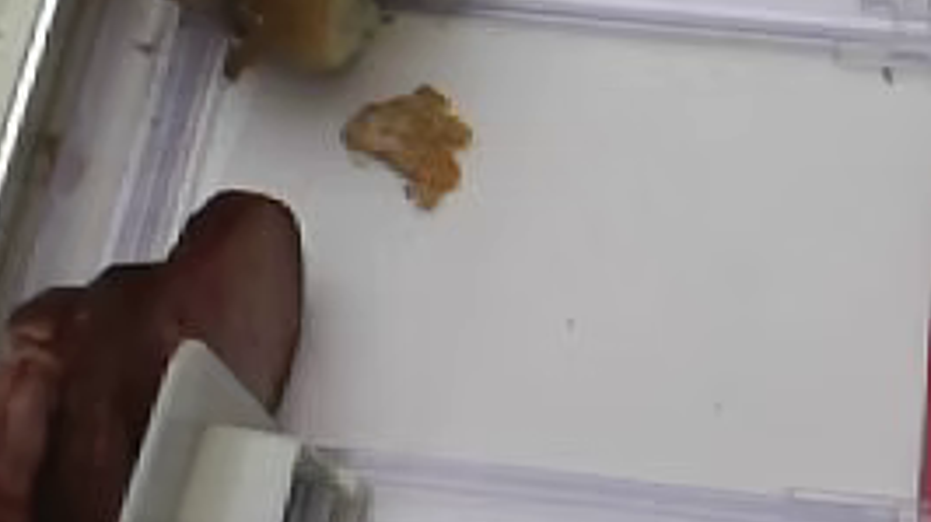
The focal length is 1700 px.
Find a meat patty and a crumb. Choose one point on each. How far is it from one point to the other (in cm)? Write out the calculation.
Meat patty: at (68, 401), depth: about 27.2 cm
Crumb: at (411, 131), depth: about 35.1 cm
Difference in the image plane: about 6.1 cm
Depth difference = 35.1 - 27.2 = 7.9 cm
Straight-line distance = sqrt(difference in the image plane^2 + depth difference^2) = sqrt(6.1^2 + 7.9^2) = 10.0 cm
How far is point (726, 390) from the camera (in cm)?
32.8
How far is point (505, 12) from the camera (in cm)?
36.2
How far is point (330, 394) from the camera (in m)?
0.329
